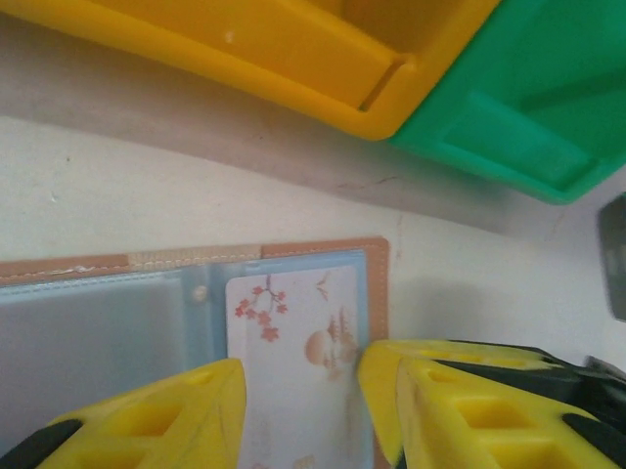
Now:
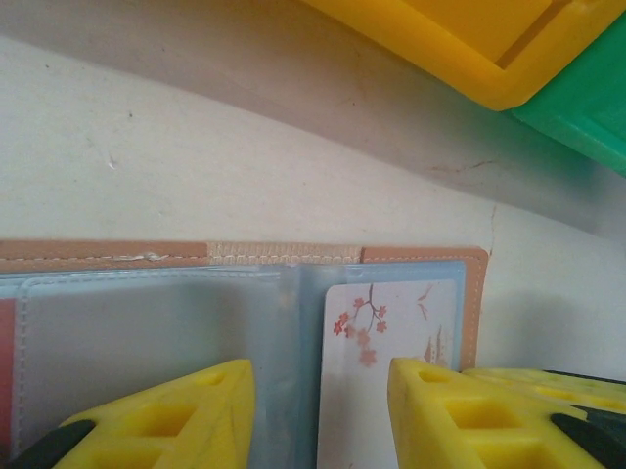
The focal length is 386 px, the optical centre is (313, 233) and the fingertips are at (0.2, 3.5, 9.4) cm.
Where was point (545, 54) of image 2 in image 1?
[395, 100]
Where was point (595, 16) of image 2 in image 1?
[425, 73]
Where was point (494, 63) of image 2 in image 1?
[357, 109]
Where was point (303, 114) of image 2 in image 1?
[216, 149]
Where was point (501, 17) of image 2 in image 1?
[352, 77]
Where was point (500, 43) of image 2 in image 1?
[358, 95]
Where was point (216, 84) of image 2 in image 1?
[139, 131]
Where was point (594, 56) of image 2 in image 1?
[436, 99]
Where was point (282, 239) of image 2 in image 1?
[193, 245]
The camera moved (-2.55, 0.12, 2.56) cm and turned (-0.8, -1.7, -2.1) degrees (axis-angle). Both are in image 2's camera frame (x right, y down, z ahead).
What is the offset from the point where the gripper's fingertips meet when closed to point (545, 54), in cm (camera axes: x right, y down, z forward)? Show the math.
Match in image 1: (395, 100)
Lens distortion: small
Corrected for the turn = (395, 100) rotated by (0.8, 1.7, 2.1) degrees = (412, 96)
Disparity in x = 412 − 545 = -133 px
Pixels from centre = 412 − 313 = 99 px
Depth = (focal length × move right − pixels from centre × move ahead) / disparity = (386 × (-2.55) − 99 × 2.56) / (-133) = (-984.3 − 253.44) / (-133) = -1237.74 / (-133) = 9.3 cm
Right of the camera = (x − centre x) × depth / focal length = (545 − 313) × 9.3 / 386 = 5.6 cm
Down from the camera = (y − centre y) × depth / focal length = (54 − 233) × 9.3 / 386 = -4.3 cm
From the fingertips = (right, down, depth) − fingertips = (5.6, -4.3, 9.3) − (0.2, 3.5, 9.4) = (5.4, -7.8, -0.1) cm
Between the fingers? no
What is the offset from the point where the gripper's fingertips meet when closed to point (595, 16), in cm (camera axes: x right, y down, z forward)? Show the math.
Match in image 1: (425, 73)
Lens distortion: small
Corrected for the turn = (425, 73) rotated by (0.8, 1.7, 2.1) degrees = (444, 70)
Disparity in x = 444 − 595 = -151 px
Pixels from centre = 444 − 313 = 131 px
Depth = (focal length × move right − pixels from centre × move ahead) / disparity = (386 × (-2.55) − 131 × 2.56) / (-151) = (-984.3 − 335.36) / (-151) = -1319.66 / (-151) = 8.7 cm
Right of the camera = (x − centre x) × depth / focal length = (595 − 313) × 8.7 / 386 = 6.4 cm
Down from the camera = (y − centre y) × depth / focal length = (16 − 233) × 8.7 / 386 = -4.9 cm
From the fingertips = (right, down, depth) − fingertips = (6.4, -4.9, 8.7) − (0.2, 3.5, 9.4) = (6.2, -8.4, -0.7) cm
Between the fingers? no
